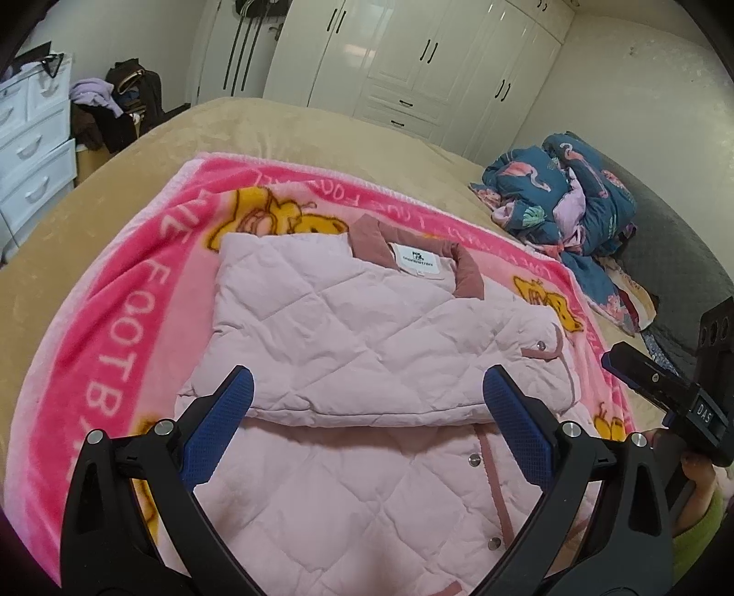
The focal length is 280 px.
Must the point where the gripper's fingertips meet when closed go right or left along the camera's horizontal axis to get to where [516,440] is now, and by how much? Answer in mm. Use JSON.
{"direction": "right", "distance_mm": 52}

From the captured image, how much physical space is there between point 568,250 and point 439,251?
746 mm

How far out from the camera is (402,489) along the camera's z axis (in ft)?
0.641

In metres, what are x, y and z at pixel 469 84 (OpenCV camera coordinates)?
(0.917, -1.839, 1.887)

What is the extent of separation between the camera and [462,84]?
1.895 meters

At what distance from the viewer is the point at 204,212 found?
0.345 m

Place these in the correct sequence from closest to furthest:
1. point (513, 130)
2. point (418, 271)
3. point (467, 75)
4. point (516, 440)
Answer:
point (516, 440), point (418, 271), point (467, 75), point (513, 130)

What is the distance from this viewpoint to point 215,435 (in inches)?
2.96

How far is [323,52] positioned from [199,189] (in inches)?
83.62

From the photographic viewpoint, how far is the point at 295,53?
159.0 cm

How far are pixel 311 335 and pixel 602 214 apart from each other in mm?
1155

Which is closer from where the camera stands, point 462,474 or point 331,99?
point 462,474

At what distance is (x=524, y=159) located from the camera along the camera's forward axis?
94.4 cm

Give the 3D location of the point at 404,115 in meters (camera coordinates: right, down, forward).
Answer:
(0.330, -1.542, 2.118)

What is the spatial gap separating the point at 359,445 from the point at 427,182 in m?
0.868

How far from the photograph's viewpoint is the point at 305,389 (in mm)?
199

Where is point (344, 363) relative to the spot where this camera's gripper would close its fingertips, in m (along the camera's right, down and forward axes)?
(-0.017, 0.023, 0.091)

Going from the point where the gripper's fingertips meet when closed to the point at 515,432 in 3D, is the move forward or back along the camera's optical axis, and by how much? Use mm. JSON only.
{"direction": "back", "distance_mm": 52}

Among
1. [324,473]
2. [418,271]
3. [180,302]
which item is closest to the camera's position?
[324,473]

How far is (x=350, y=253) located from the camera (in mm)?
375

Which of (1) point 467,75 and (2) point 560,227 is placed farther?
(1) point 467,75

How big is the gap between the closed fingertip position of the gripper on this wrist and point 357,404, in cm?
8.5

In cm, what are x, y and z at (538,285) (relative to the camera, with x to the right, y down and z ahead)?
(42.3, -1.5, 60.5)

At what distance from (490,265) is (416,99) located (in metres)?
2.156

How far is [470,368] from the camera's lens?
0.831 feet

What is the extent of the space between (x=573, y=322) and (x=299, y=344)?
65.2 cm

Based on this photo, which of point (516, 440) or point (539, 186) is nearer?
point (516, 440)
